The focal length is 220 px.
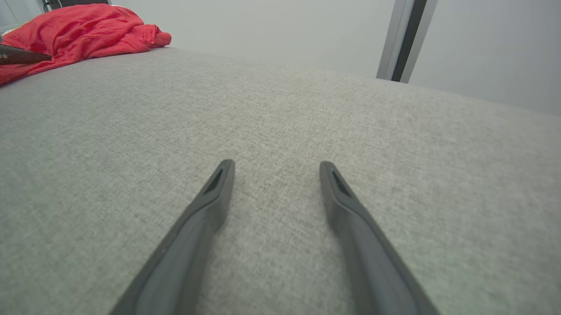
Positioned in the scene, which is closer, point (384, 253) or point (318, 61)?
point (384, 253)

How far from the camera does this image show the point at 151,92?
0.621 ft

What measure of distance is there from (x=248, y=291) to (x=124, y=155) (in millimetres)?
105

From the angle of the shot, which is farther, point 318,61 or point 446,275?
point 318,61

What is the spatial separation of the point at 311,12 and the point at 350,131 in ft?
1.544

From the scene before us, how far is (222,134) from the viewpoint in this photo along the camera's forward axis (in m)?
0.135

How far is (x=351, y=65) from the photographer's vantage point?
50.7 cm

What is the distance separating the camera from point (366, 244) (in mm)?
65

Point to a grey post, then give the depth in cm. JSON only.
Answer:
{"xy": [403, 39], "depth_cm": 44.0}

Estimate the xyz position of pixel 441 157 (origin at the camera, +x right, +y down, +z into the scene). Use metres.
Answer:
(0.090, 0.001, 0.116)

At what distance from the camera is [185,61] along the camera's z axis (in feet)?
0.920

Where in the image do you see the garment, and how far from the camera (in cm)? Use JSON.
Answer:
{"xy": [83, 30], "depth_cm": 30.4}

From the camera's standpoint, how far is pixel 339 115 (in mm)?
153

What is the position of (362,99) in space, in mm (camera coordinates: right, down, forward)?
(68, -46, 173)

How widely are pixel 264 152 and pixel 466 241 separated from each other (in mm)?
96

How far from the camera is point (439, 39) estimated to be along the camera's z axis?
40.5 centimetres

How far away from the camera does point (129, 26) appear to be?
33.7 cm

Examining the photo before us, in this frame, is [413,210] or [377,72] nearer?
[413,210]
